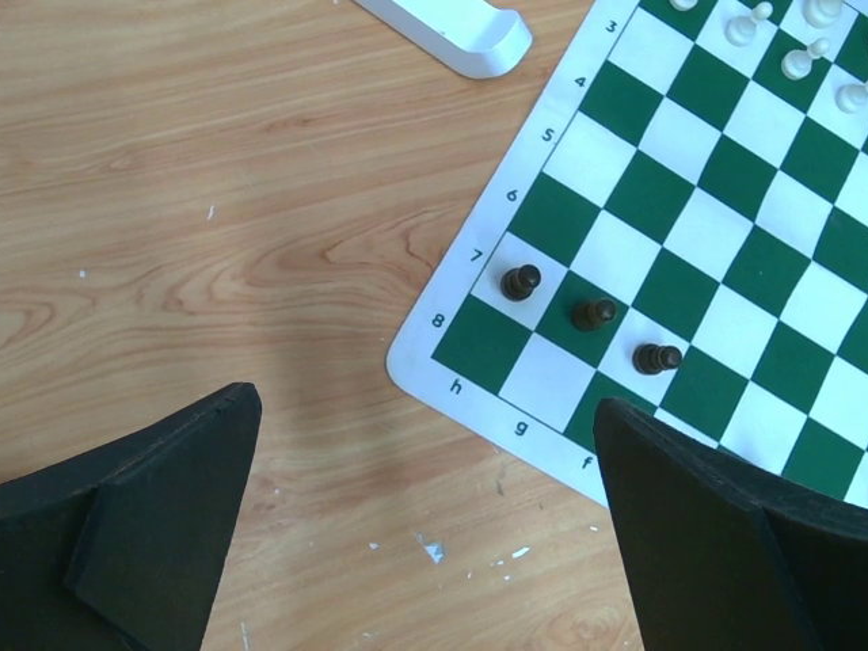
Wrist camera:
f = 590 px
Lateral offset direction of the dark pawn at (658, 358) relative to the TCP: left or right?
Right.
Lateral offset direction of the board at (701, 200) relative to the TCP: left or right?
Right.
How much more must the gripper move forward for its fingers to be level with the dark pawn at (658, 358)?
8.7 cm.
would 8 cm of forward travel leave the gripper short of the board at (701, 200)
Yes.
